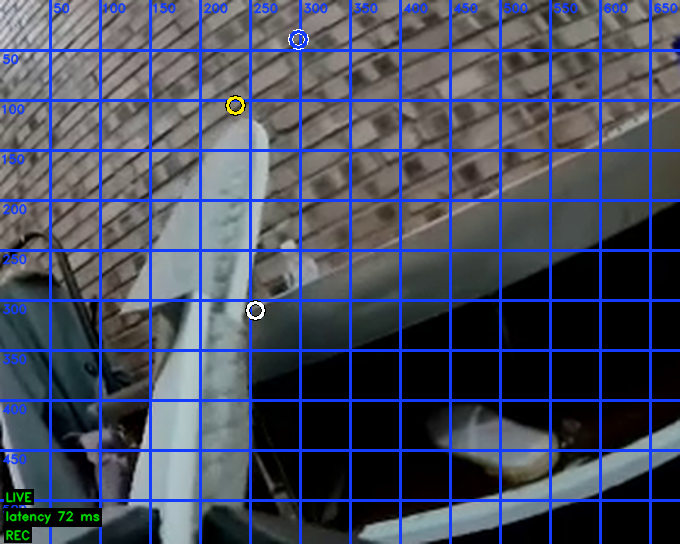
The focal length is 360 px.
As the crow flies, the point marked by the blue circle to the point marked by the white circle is 78.3 centimetres.
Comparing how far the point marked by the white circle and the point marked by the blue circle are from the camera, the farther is the point marked by the blue circle.
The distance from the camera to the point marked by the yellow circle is 87.5 centimetres.
